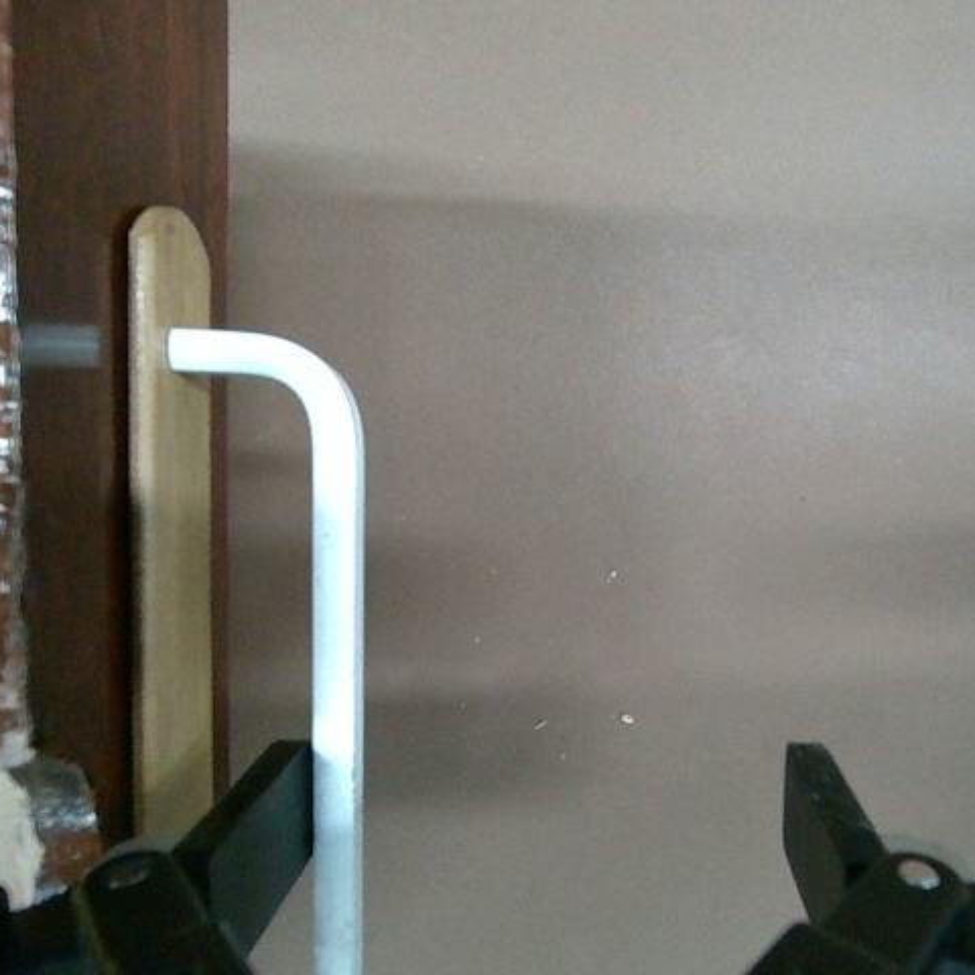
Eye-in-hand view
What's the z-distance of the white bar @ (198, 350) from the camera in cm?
about 13.6 cm

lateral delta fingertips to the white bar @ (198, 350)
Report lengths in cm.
left: 6.0 cm

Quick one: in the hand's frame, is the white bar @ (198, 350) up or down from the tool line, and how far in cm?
up: 9.0 cm

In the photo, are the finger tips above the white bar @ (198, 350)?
no

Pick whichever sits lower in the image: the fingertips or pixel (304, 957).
pixel (304, 957)

